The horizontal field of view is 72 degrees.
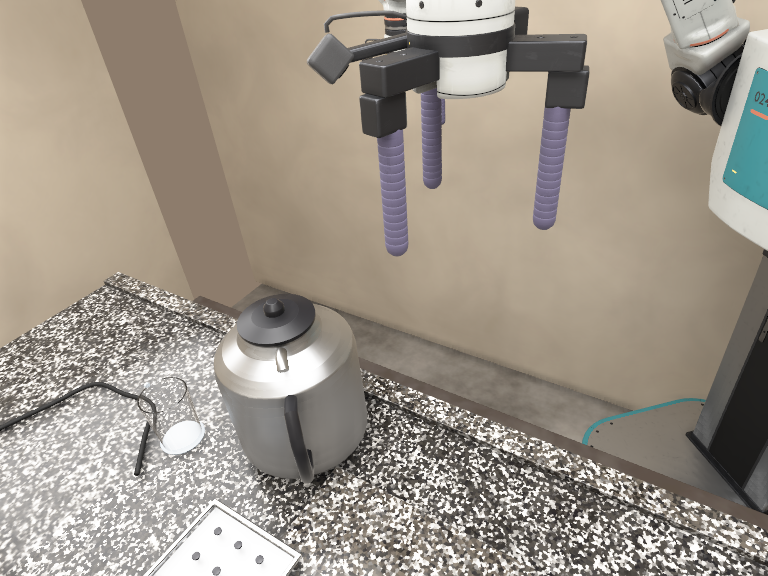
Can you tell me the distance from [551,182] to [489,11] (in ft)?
0.403

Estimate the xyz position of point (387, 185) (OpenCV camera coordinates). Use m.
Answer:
(0.002, -0.068, 0.347)

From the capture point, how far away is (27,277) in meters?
1.721

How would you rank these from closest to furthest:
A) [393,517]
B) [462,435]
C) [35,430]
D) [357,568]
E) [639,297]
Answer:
[357,568] → [393,517] → [462,435] → [35,430] → [639,297]

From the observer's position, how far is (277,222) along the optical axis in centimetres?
237.4

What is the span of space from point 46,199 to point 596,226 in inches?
68.41

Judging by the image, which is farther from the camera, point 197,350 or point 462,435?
point 197,350

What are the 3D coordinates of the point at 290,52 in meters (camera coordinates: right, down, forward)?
(-0.324, -0.815, 1.821)

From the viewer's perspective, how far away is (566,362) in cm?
191.2

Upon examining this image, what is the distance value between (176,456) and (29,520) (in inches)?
7.68

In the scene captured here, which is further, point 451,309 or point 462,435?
point 451,309

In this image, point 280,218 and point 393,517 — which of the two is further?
point 280,218

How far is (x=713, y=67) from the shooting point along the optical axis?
931mm

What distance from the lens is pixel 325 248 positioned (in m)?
2.293

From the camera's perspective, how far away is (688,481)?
4.446 feet

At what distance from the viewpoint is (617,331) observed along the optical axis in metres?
1.724

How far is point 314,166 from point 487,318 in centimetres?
89.2

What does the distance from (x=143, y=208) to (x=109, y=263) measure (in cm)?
24.3

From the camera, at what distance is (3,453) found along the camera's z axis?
2.639ft

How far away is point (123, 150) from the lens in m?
1.887

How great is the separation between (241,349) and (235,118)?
173.5cm

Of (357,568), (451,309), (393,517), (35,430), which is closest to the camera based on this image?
(357,568)

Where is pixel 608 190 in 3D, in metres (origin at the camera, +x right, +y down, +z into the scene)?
(0.635, -0.276, 1.487)
